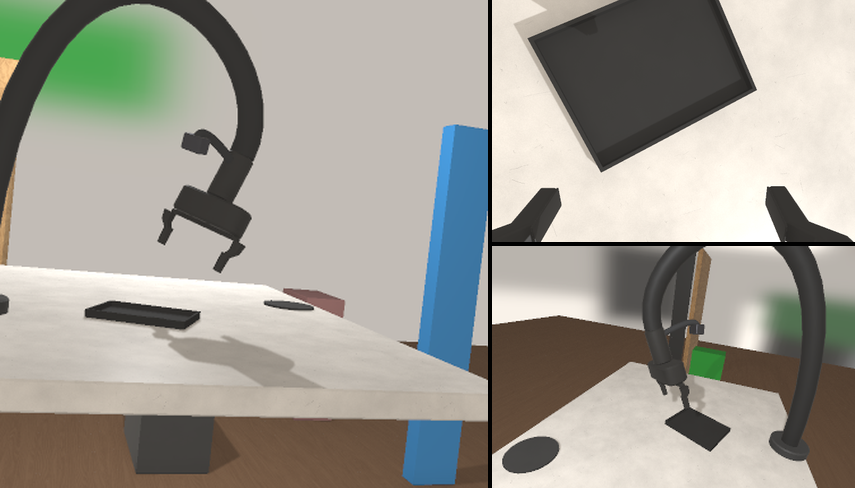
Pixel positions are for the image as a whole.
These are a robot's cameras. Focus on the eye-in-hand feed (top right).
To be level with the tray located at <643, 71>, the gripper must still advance 10.3 cm.
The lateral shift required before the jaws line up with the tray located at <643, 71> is 2.0 cm left.
